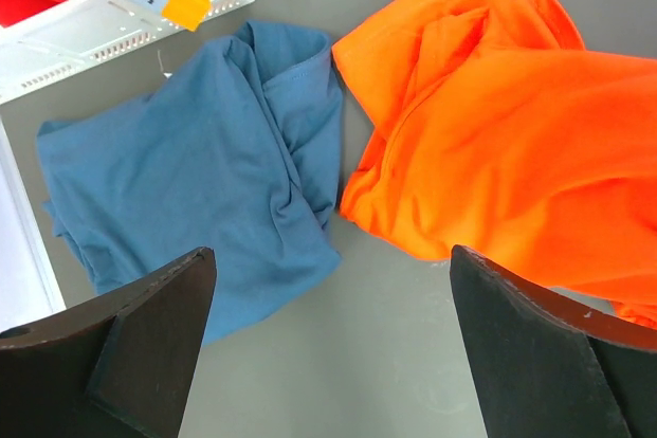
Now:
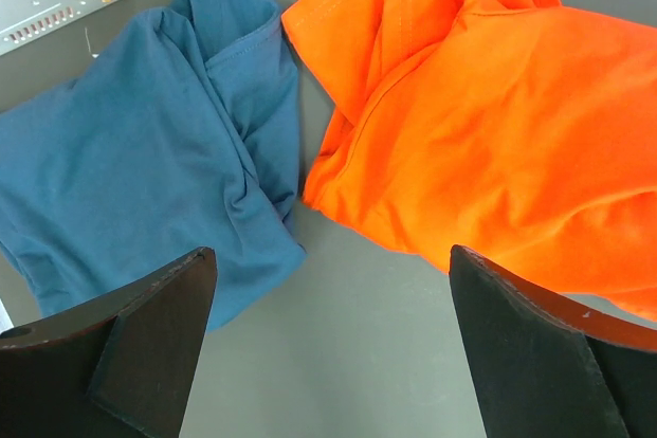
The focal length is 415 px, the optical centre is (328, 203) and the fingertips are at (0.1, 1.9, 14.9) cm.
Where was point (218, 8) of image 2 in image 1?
[276, 39]
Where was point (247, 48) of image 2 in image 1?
[300, 73]
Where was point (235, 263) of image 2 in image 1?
[275, 264]
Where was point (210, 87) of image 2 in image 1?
[265, 106]
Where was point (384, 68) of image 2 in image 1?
[416, 94]
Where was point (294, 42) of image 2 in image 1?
[341, 70]
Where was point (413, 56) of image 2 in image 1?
[437, 81]
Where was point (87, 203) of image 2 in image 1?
[147, 203]
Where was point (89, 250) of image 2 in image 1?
[144, 245]
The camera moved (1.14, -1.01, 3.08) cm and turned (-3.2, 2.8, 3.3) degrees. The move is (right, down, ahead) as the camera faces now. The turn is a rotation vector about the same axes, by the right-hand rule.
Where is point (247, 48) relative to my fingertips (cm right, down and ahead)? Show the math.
Match in image 1: (300, 73)
Lens distortion: small, but the shift is too small to rely on once the turn is undone
Depth by eye ≈ 26.1 cm
Right of the camera ≈ -5.1 cm
Down from the camera ≈ -9.9 cm
Offset = (right, down, depth) − fingertips = (-5.1, -9.9, 26.1) − (0.1, 1.9, 14.9) = (-5.2, -11.8, 11.2) cm
If I closed now, would that point be between the fingertips? no
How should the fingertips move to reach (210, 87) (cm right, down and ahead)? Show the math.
Match in image 1: (265, 106)
Lens distortion: small
Without the rotation = (265, 106) rotated by (3.2, -2.8, -3.3) degrees = (237, 85)
Shift in x = 237 − 210 = 27 px
Pixels from centre = 237 − 328 = -91 px
Depth = (focal length × move right − pixels from centre × move ahead) / shift = (415 × 1.14 − (-91) × 3.08) / 27 = (473.1 − (-280.28)) / 27 = 753.38 / 27 = 27.9 cm
Right of the camera = (x − centre x) × depth / focal length = (210 − 328) × 27.9 / 415 = -7.9 cm
Down from the camera = (y − centre y) × depth / focal length = (87 − 203) × 27.9 / 415 = -7.8 cm
Offset = (right, down, depth) − fingertips = (-7.9, -7.8, 27.9) − (0.1, 1.9, 14.9) = (-8.0, -9.7, 13.0) cm
If I closed now, would that point be between the fingertips? no
